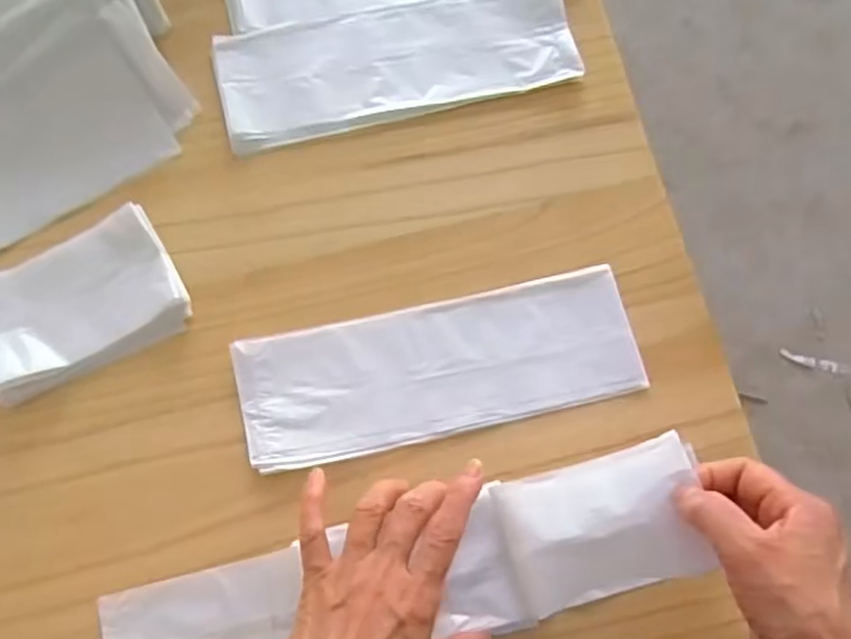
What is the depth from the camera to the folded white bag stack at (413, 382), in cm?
46.4
